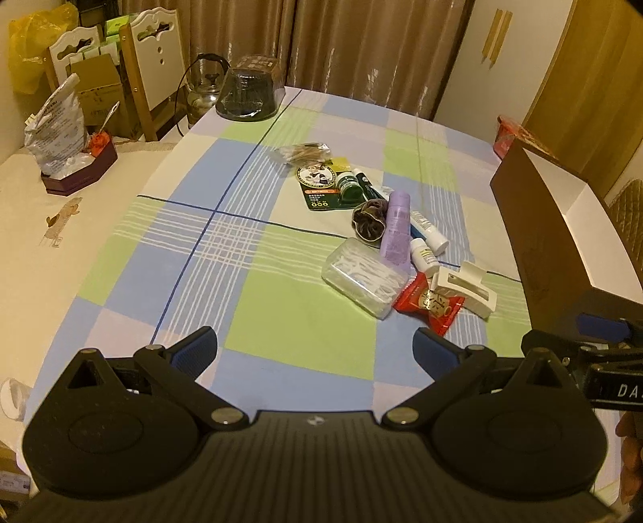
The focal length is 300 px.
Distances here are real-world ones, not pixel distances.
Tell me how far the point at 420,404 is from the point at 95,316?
1.044 feet

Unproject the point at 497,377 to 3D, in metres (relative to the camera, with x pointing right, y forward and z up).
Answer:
(0.060, 0.079, -0.039)

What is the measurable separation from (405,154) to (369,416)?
532 mm

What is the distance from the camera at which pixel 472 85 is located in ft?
3.033

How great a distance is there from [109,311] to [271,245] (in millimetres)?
200

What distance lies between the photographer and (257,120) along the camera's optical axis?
51.0 centimetres

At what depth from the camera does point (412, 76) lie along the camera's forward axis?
48.57 inches

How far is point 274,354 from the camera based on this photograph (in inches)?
10.41

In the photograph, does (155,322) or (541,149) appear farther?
(541,149)

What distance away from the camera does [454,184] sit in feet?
1.591

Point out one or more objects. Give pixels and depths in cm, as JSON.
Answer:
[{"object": "green card", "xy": [320, 189], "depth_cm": 41.6}, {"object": "checked tablecloth", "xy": [281, 322], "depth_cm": 28.7}]

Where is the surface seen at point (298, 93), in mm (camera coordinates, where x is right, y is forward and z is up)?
(-39, 614, 373)

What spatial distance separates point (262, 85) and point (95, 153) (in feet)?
2.135

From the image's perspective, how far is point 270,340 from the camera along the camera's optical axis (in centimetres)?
27.3

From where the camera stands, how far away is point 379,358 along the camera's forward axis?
0.906 feet

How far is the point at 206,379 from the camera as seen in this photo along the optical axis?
0.238 metres

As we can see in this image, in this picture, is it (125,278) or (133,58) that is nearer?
(125,278)

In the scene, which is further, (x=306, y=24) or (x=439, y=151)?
(x=306, y=24)
